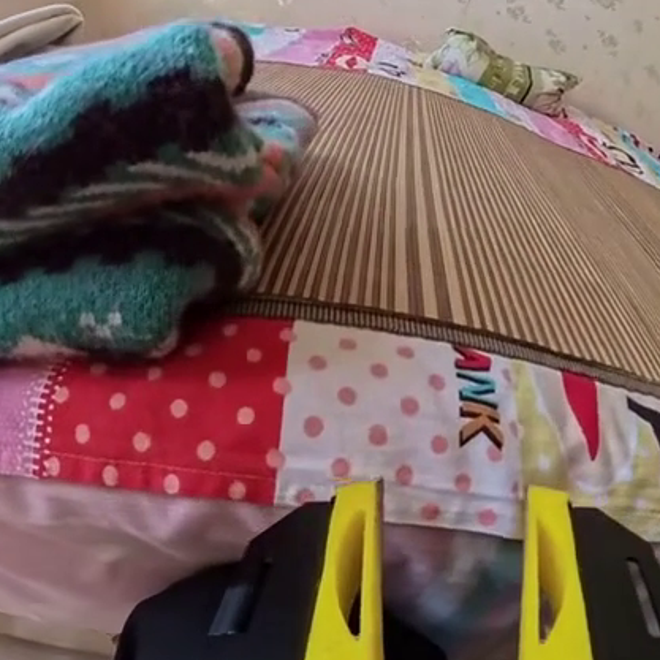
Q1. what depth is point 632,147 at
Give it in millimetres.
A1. about 1785 mm

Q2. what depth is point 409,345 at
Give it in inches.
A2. about 12.2 in

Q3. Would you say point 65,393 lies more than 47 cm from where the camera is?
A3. no

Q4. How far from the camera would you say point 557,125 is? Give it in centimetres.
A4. about 156.4 cm

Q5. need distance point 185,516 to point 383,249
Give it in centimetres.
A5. about 27.9 cm

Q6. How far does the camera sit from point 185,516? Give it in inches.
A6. about 10.0 in

